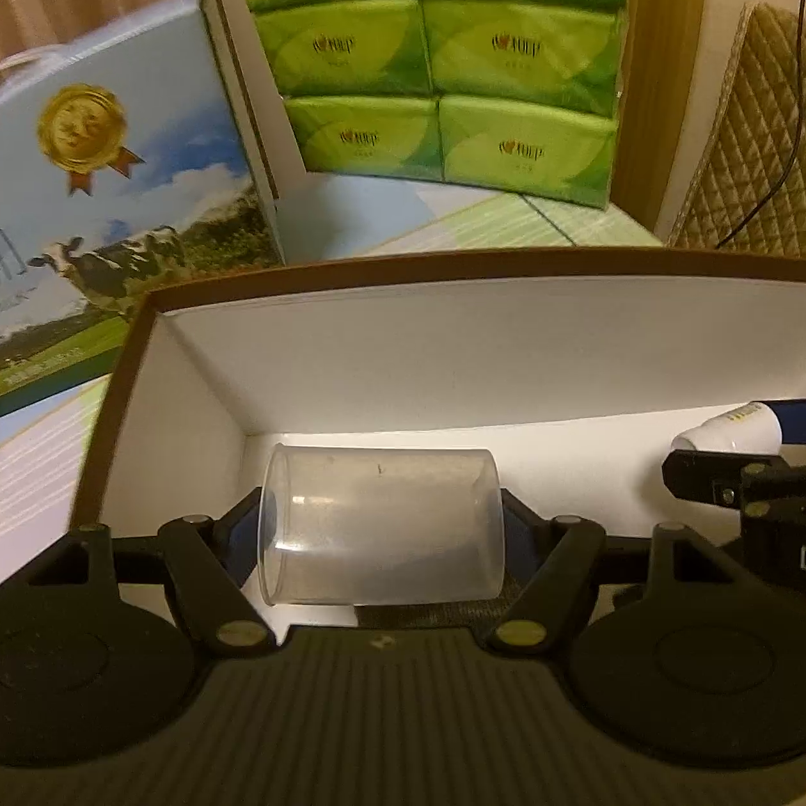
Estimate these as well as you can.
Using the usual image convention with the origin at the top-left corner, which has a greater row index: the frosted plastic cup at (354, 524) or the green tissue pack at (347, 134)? The frosted plastic cup
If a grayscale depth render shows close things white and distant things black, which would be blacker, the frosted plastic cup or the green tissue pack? The green tissue pack
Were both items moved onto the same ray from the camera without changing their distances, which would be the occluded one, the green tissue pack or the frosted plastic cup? The green tissue pack
